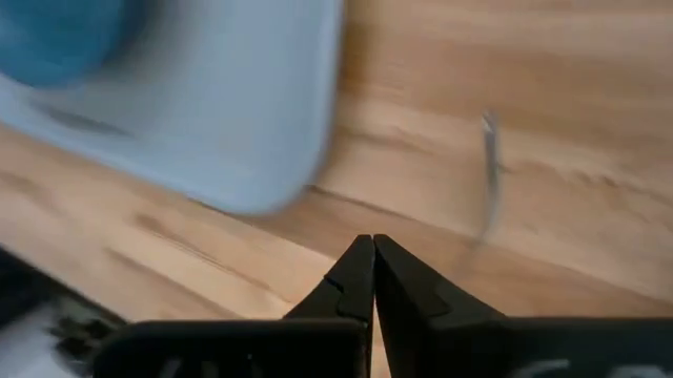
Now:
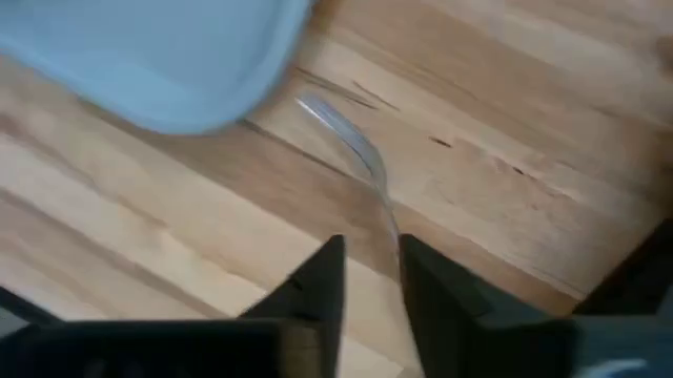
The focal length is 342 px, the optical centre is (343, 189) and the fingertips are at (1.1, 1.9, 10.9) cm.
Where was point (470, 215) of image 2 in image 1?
[561, 241]
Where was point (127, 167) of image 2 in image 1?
[233, 243]
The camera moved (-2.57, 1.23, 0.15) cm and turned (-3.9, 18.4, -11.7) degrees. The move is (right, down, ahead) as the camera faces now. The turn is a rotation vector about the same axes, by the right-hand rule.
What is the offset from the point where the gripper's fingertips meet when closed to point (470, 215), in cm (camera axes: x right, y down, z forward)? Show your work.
In image 1: (561, 241)
Lens distortion: small
With the camera's turn undone = (561, 241) rotated by (3.9, -18.4, 11.7) degrees = (418, 239)
Shift in x = 418 - 470 = -52 px
Pixels from centre = 418 - 343 = 75 px
Depth = (focal length · move right - pixels from centre · move ahead) / shift = (342 · (-2.57) - 75 · 0.15) / (-52) = (-878.94 - 11.25) / (-52) = -890.19 / (-52) = 17.1 cm
Right of the camera = (x - centre x) · depth / focal length = (470 - 343) · 17.1 / 342 = 6.4 cm
Down from the camera = (y - centre y) · depth / focal length = (215 - 189) · 17.1 / 342 = 1.3 cm
From the fingertips = (right, down, depth) - fingertips = (6.4, 1.3, 17.1) - (1.1, 1.9, 10.9) = (5.3, -0.6, 6.2) cm
Between the fingers? no
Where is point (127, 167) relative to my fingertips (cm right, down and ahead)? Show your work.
In image 1: (233, 243)
Lens distortion: small
With the camera's turn undone = (233, 243) rotated by (3.9, -18.4, 11.7) degrees = (86, 187)
Shift in x = 86 - 127 = -41 px
Pixels from centre = 86 - 343 = -257 px
Depth = (focal length · move right - pixels from centre · move ahead) / shift = (342 · (-2.57) - (-257) · 0.15) / (-41) = (-878.94 - (-38.55)) / (-41) = -840.39 / (-41) = 20.5 cm
Right of the camera ≈ -13.1 cm
Down from the camera ≈ -1.4 cm
From the fingertips = (right, down, depth) - fingertips = (-13.1, -1.4, 20.5) - (1.1, 1.9, 10.9) = (-14.2, -3.3, 9.6) cm
Between the fingers? no
